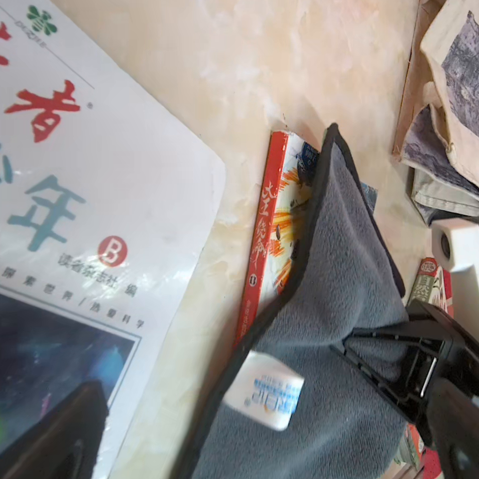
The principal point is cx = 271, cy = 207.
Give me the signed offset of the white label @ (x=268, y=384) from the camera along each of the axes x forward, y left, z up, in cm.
(20.3, -0.1, -10.2)

